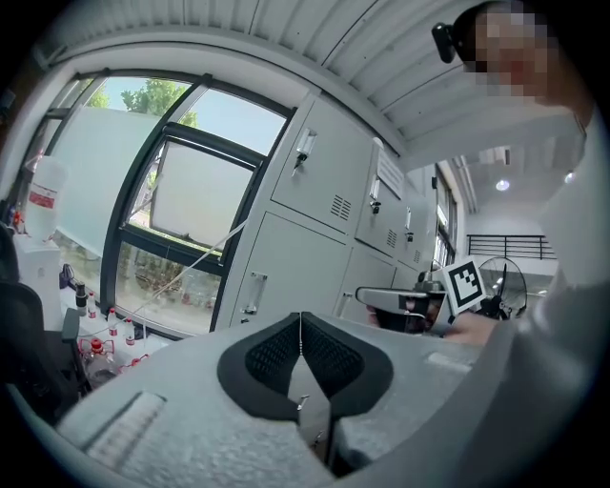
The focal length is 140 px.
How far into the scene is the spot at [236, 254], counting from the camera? 32.0 cm
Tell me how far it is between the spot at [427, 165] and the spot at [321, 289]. 190.7 cm
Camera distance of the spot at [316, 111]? 39.7 cm
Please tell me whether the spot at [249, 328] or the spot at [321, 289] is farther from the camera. The spot at [321, 289]
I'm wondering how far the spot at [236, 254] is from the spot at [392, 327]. 34.9 cm
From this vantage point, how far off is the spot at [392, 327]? 20.1 cm
